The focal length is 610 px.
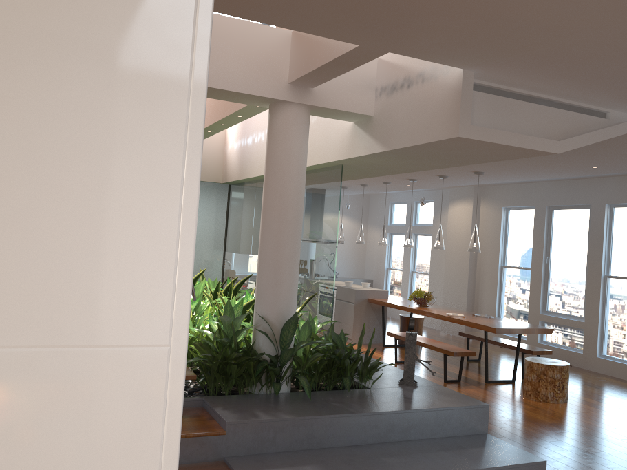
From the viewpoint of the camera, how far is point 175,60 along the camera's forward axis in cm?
109

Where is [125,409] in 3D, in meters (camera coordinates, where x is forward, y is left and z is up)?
(1.06, 0.32, -0.30)

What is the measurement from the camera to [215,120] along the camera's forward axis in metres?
6.43

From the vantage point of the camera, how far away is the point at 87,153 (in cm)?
103

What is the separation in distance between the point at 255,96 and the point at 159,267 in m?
3.64

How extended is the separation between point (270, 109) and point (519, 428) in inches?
139

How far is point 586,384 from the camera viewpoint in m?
7.55

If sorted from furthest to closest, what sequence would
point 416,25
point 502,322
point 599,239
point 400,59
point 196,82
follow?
point 599,239 → point 502,322 → point 400,59 → point 416,25 → point 196,82

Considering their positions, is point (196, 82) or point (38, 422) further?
point (196, 82)

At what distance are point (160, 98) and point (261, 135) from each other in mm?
6403

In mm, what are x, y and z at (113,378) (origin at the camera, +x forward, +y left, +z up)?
(1054, 343, -246)

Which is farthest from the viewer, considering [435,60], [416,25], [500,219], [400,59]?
[500,219]

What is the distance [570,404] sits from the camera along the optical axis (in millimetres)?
6454

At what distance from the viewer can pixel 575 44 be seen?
130 inches

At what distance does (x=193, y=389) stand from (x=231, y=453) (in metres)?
0.89

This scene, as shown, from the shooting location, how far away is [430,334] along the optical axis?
1096cm

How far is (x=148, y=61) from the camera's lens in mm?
1066

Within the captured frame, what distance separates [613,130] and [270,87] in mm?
2575

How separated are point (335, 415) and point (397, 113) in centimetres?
224

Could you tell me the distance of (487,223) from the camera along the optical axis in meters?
10.6

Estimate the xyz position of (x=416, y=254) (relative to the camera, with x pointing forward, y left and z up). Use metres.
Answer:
(12.72, -2.15, -0.40)

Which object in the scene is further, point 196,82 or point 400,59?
point 400,59

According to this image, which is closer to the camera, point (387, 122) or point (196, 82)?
point (196, 82)
